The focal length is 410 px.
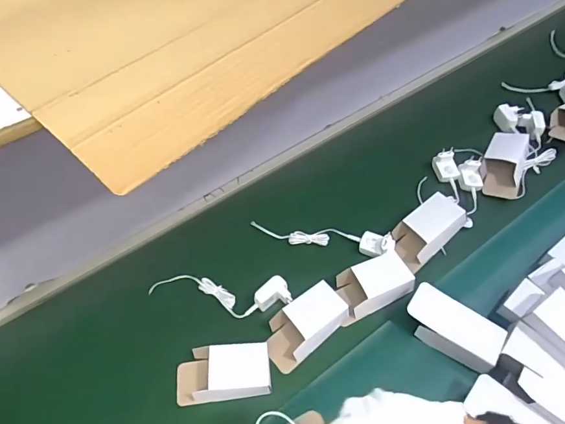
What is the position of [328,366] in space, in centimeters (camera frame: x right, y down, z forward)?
(7.5, 25.2, 66.2)

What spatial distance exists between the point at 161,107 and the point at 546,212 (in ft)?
2.457

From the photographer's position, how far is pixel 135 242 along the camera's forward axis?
79.9 cm

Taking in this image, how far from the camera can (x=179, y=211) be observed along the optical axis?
0.848 meters

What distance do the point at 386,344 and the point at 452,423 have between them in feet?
1.158

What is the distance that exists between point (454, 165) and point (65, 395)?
84.0 centimetres

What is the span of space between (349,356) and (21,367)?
0.522m

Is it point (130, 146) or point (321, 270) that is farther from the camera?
point (321, 270)

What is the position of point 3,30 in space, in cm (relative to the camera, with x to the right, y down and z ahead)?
(-27.8, -18.1, 40.4)

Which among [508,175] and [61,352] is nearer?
[61,352]

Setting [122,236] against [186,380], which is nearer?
[186,380]

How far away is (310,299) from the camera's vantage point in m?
0.667

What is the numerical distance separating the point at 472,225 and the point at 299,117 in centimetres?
60.8

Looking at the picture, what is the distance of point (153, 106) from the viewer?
339mm

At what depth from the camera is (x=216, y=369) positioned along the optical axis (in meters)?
0.607

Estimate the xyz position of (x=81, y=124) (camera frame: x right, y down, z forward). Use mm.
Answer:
(-161, -70, 325)

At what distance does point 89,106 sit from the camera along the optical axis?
0.338 meters

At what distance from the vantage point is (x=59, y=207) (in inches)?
28.84

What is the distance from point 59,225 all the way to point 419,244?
0.657 metres

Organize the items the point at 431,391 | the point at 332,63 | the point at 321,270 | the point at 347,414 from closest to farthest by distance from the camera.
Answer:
the point at 347,414 < the point at 431,391 < the point at 321,270 < the point at 332,63

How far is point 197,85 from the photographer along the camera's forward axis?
1.160 feet

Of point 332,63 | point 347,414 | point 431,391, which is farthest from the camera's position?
point 332,63

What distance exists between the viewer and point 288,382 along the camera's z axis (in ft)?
2.106
